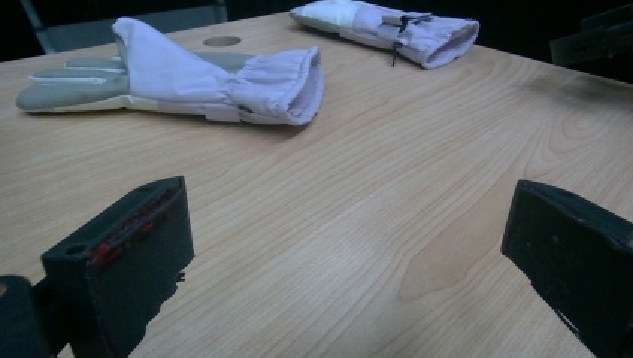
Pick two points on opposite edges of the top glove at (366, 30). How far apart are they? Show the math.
Physical size ≈ 23.7 cm
Opposite edges: (293, 18), (469, 47)
Apparent size = √((469 - 293)² + (47 - 18)²) = 178 px
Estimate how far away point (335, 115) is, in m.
0.269
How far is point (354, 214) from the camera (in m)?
0.178
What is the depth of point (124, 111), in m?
0.272
